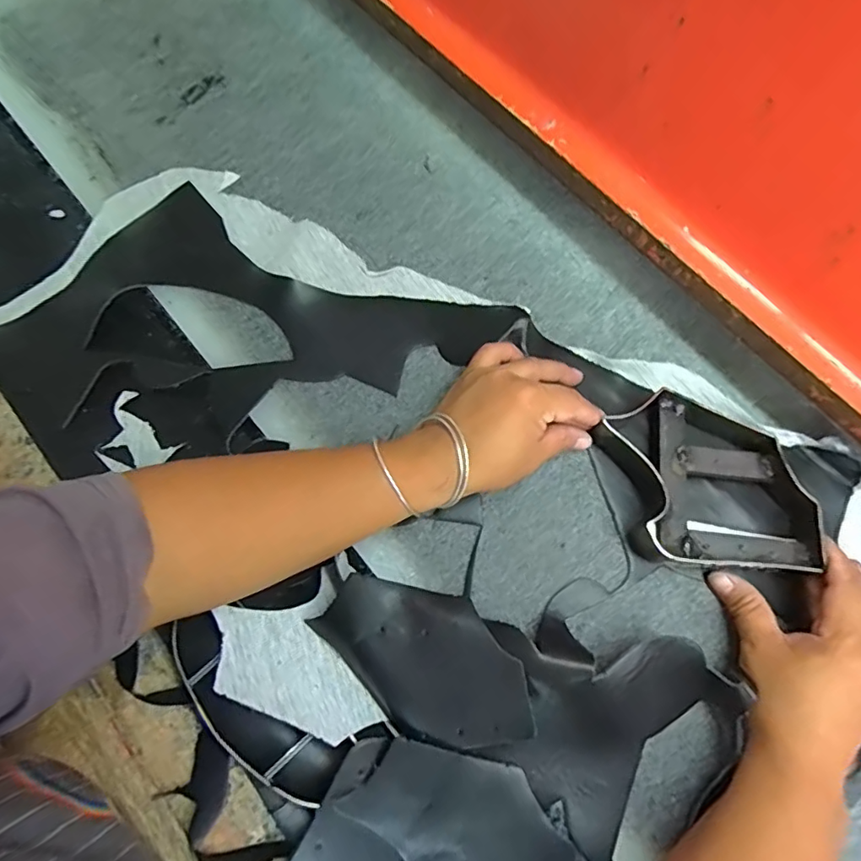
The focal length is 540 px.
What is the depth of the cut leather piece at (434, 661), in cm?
35.0
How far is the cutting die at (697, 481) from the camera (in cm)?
38.8
